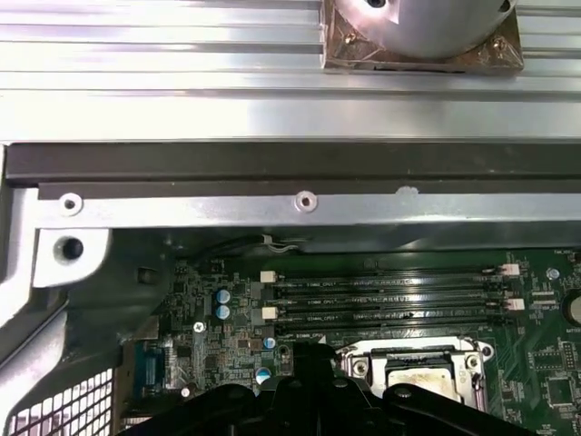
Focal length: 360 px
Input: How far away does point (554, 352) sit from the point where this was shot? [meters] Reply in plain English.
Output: Somewhere near 0.226 metres.
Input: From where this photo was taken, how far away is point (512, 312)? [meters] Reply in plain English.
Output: Roughly 0.218 metres from the viewpoint.
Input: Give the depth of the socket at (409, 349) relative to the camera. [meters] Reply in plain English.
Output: Looks like 0.217 metres.
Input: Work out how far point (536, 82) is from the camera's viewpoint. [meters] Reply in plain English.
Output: 0.288 metres.
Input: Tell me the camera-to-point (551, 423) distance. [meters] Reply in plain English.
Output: Estimated at 0.218 metres.
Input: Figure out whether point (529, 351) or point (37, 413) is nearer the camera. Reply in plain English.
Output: Should be point (37, 413).
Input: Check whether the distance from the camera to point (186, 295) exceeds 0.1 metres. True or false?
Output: True
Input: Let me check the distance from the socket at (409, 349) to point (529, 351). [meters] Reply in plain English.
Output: The distance is about 0.079 metres.
